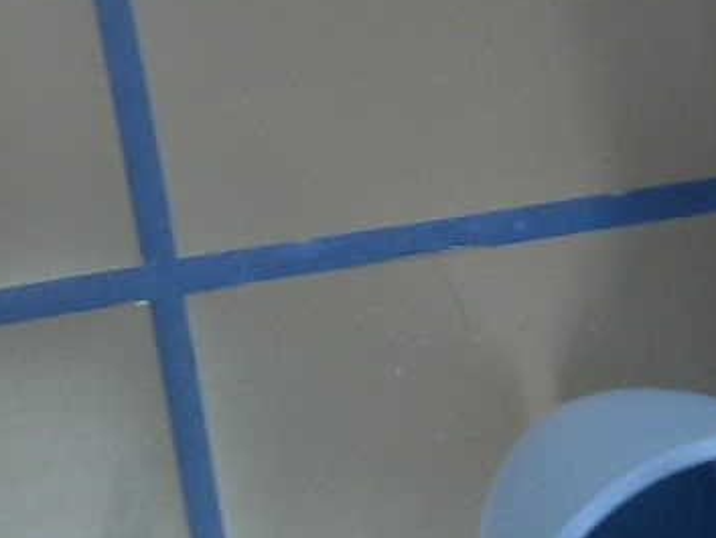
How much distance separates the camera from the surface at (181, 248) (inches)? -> 10
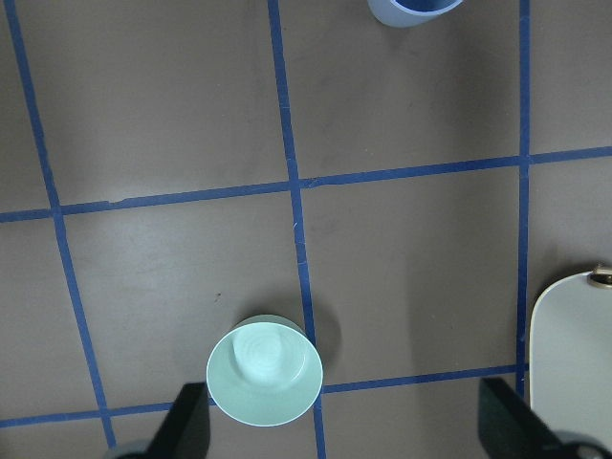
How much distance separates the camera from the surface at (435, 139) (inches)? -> 18
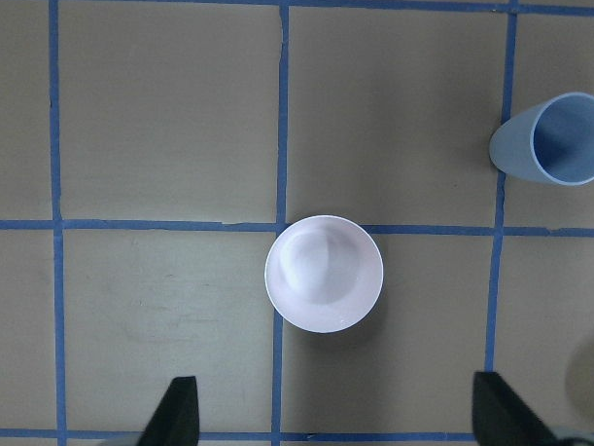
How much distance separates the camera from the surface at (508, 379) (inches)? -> 20
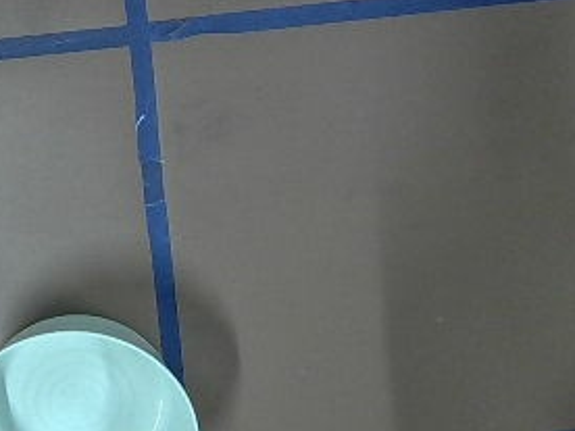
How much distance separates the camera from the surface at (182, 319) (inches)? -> 19
